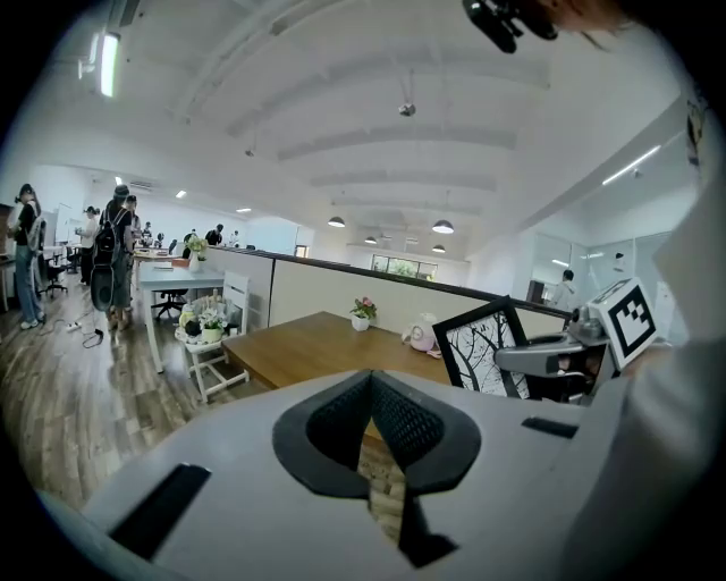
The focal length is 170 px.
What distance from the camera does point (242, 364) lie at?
39.9 cm

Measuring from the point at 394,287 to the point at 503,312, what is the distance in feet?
2.175

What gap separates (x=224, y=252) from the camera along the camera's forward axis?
57.03 inches

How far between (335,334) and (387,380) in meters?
0.646

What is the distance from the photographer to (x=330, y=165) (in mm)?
3600

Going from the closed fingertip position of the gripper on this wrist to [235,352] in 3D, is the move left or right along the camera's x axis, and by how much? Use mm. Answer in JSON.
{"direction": "left", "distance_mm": 399}

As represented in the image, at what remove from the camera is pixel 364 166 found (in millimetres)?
3494

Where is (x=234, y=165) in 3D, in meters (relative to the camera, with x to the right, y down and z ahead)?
(-3.253, -2.989, 3.029)

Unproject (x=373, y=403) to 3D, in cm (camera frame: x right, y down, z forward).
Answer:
(0.5, 7.5, 9.6)

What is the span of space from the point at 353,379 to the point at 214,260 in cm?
226.2

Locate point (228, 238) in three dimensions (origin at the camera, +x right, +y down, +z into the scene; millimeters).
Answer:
(-3782, -1305, 3843)

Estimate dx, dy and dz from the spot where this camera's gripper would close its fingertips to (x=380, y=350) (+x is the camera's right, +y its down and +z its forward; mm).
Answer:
(46, 193, 523)

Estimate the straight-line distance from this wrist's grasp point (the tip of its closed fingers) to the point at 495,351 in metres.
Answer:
0.167

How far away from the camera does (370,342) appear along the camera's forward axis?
68.8cm

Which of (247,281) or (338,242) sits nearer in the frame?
(247,281)

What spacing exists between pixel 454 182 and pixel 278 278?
4.052m

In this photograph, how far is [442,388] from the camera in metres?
0.078

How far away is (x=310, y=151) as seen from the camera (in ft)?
10.464

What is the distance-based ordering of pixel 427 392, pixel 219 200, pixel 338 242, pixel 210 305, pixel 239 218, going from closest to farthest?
pixel 427 392 < pixel 210 305 < pixel 219 200 < pixel 239 218 < pixel 338 242

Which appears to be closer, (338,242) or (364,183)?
(364,183)

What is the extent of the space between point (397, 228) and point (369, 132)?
350.7 cm

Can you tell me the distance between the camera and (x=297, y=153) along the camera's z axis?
3246mm

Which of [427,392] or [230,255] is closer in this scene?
[427,392]

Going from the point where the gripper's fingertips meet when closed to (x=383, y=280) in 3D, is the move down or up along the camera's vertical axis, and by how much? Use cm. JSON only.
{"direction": "up", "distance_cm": 8.2}

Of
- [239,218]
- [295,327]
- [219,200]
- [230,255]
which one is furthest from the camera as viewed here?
[239,218]

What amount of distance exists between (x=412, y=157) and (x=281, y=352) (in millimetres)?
3951

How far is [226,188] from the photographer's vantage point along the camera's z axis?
121.85 inches
